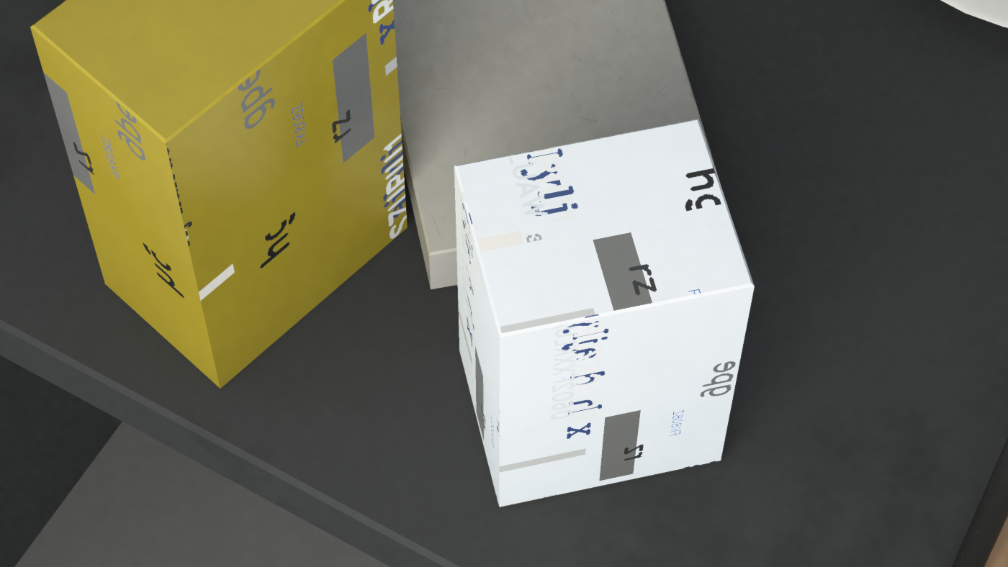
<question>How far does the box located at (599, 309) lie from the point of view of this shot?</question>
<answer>About 0.683 metres from the camera.</answer>
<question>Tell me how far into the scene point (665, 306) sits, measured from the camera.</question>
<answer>0.686 metres, roughly.</answer>
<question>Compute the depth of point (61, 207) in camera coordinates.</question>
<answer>About 0.843 metres from the camera.</answer>
